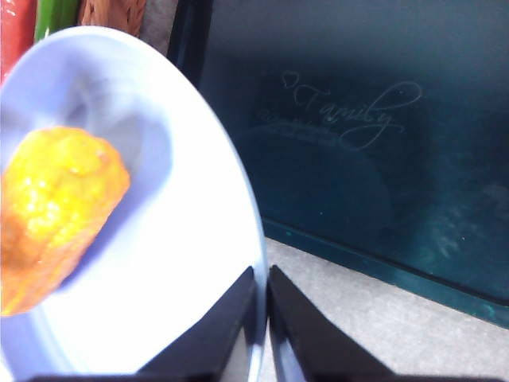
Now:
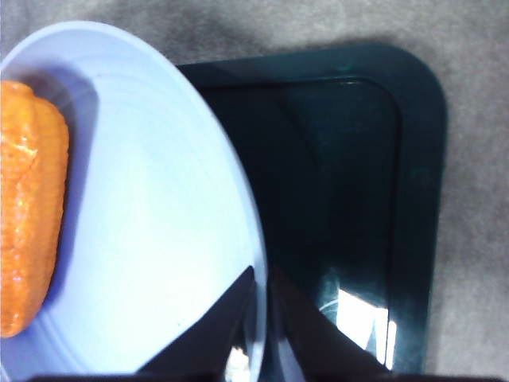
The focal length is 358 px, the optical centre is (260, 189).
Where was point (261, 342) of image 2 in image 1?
moved
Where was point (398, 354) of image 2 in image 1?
out of view
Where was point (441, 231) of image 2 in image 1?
out of view
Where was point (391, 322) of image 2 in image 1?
out of view
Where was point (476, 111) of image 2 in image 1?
out of view
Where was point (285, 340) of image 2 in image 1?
on the gripper
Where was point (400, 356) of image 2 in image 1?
out of view
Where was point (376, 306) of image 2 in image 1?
out of view
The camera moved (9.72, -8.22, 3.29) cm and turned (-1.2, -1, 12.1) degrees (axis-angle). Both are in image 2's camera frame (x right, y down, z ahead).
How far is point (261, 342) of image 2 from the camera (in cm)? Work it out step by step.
Match in image 1: it moved, so can't triangulate
Depth by eye ≈ 10.8 cm
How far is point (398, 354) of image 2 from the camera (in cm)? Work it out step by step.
Match in image 1: out of view, so can't triangulate
Depth by eye ≈ 12.1 cm
